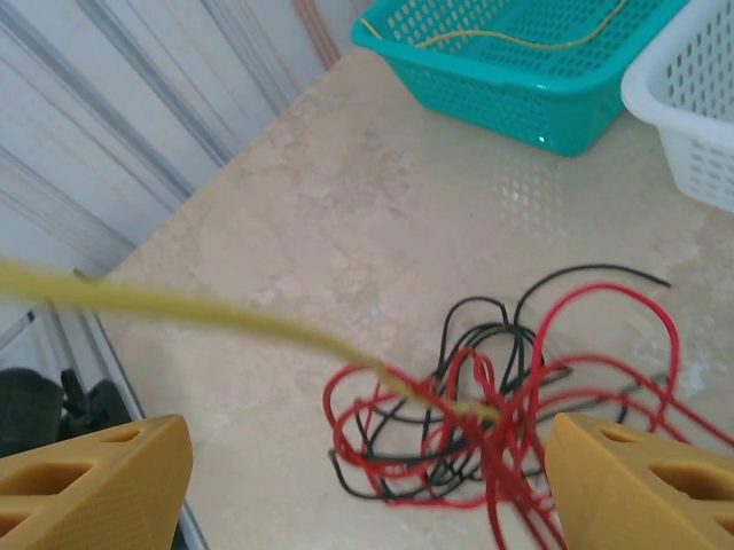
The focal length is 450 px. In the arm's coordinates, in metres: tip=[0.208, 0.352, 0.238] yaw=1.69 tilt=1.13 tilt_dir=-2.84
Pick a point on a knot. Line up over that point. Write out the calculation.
Knot: at (504, 424)
Spot straight below the gripper: (506, 539)
Error right in the picture ≈ 0.010 m
Error up in the picture ≈ 0.060 m
Picture right, in the arm's axes = (cos(yaw), sin(yaw)) = (cos(1.69), sin(1.69)) = (-0.119, 0.993)
Picture up, in the arm's axes = (-sin(yaw), cos(yaw)) = (-0.993, -0.119)
Move = error right × picture right + error up × picture up = 0.010 × (-0.119, 0.993) + 0.060 × (-0.993, -0.119) = (-0.061, 0.003) m
New position = tip + move = (0.208, 0.352) + (-0.061, 0.003) = (0.147, 0.355) m
Length of the move = √((-0.061)² + 0.003²) = 0.061 m
Lined up before the move (within 0.02 m)? 0.061 ≥ 0.02, so no
